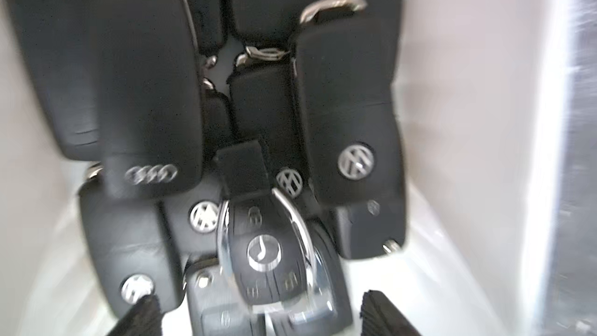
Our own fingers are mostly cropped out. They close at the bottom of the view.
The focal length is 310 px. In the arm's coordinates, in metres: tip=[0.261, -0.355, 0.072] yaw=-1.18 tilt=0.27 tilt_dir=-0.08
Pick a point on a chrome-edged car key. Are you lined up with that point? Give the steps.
Chrome-edged car key: pixel (263, 253)
Spot straight below the gripper: (250, 254)
Gap right in the image ≈ 0.005 m
Gap up in the image ≈ 0.000 m
Image right, in the arm's axes = (cos(yaw), sin(yaw)) = (cos(-1.18), sin(-1.18)) = (0.381, -0.925)
Image up, in the arm's axes = (-sin(yaw), cos(yaw)) = (0.925, 0.381)
Move = gap right * image right + gap up * image up = 0.005 * (0.381, -0.925) + 0.000 * (0.925, 0.381) = (0.002, -0.005) m
New position = tip + move = (0.261, -0.355) + (0.002, -0.005) = (0.263, -0.360) m
Distance to move = sqrt(0.002^2 + (-0.005)^2) = 0.005 m
Lined up (within 0.02 m)? 0.005 < 0.02, so yes
